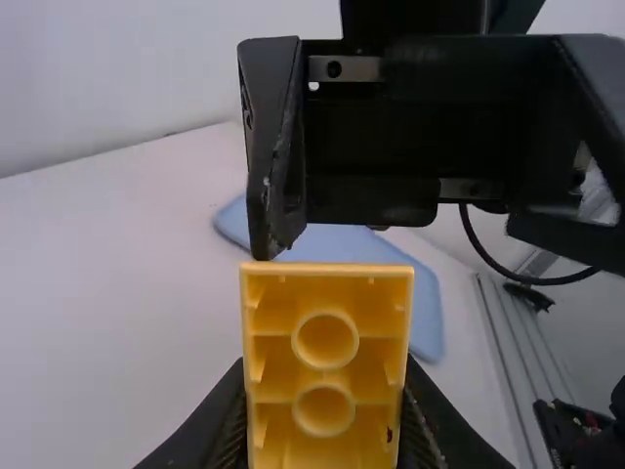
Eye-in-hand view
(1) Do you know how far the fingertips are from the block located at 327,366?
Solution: 2.3 cm
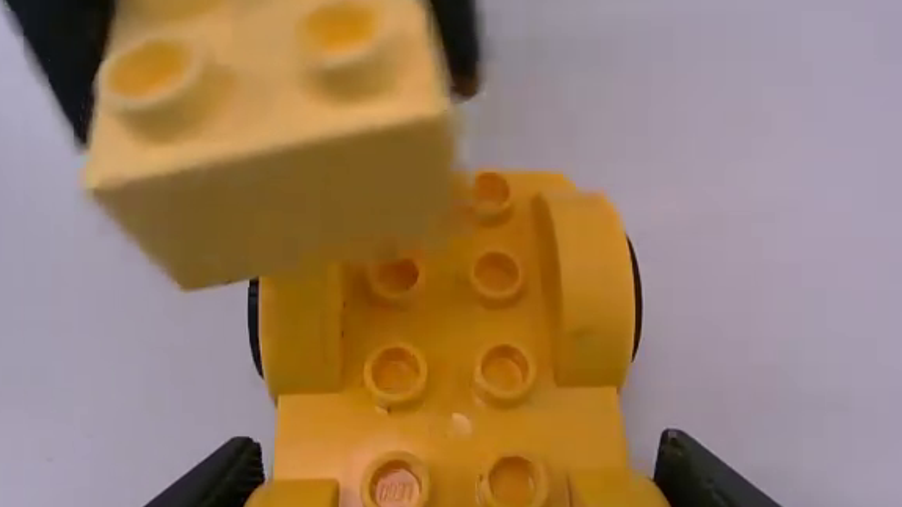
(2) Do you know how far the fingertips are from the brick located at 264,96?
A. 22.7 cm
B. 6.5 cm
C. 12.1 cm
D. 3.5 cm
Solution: B
